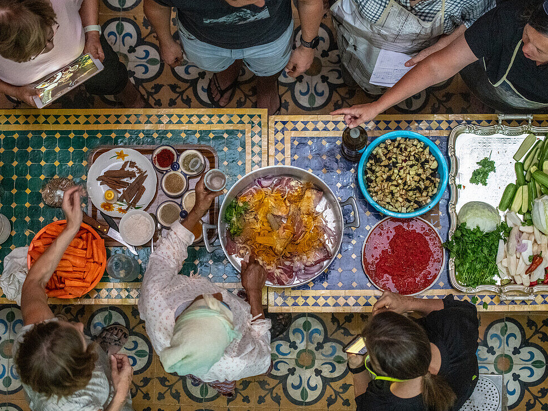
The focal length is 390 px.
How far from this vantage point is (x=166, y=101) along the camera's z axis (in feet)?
11.1

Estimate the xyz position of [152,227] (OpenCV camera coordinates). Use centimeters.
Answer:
(-76, 14, 242)

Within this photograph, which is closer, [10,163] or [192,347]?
[192,347]

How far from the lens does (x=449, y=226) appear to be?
2504 millimetres

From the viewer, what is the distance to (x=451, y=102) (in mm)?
3345

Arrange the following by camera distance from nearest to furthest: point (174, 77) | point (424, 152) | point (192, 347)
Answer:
point (192, 347)
point (424, 152)
point (174, 77)

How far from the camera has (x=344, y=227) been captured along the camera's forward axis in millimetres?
2404

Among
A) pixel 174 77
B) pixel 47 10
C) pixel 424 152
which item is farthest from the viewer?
pixel 174 77

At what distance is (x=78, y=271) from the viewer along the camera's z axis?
2.32 meters

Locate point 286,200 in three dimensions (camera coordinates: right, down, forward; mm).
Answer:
(77, -31, 2371)

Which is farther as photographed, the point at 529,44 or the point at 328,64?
the point at 328,64

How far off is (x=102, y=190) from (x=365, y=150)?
5.42 feet

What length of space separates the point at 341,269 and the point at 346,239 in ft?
0.64

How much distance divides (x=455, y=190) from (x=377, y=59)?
1018 millimetres

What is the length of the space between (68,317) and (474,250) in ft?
9.93

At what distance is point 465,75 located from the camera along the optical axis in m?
2.93

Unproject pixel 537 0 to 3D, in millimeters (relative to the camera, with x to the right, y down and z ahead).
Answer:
(1362, -1062, 2069)

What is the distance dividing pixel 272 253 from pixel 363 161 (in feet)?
2.56

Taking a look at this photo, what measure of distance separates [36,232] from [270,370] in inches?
78.2

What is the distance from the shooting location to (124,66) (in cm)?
294

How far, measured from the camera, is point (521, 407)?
3201 mm

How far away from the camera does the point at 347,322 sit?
3.24 m
